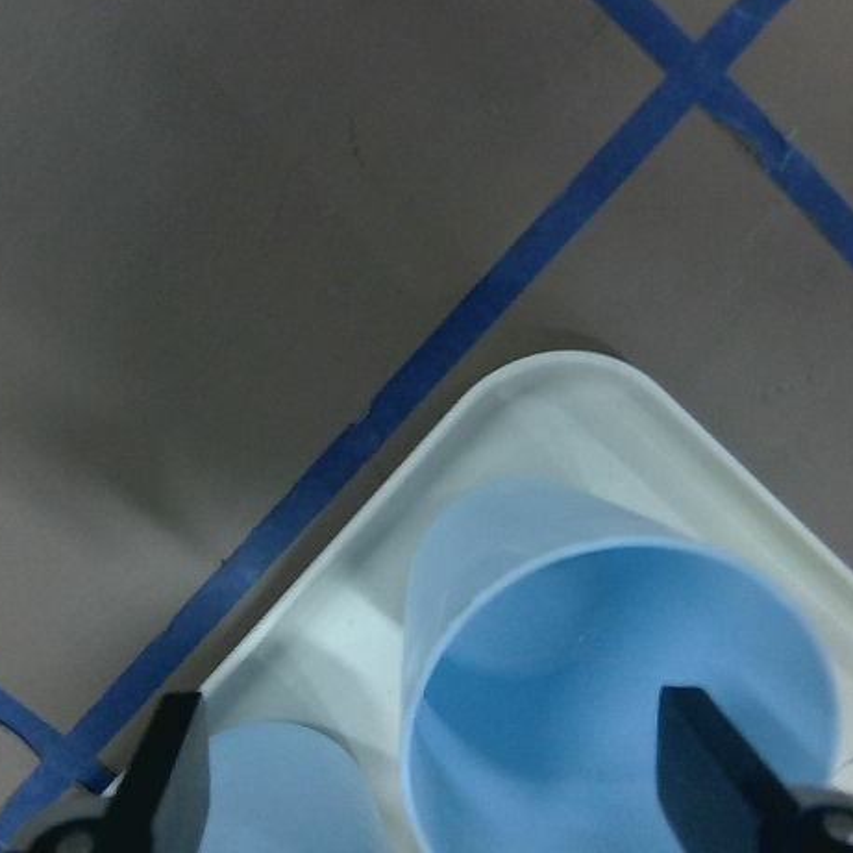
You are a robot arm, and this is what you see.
Sideways and up-down adjustment to point the claw at the corner blue cup at (556, 607) (cm)? Positive means right and down.
Answer: 3.7, -0.1
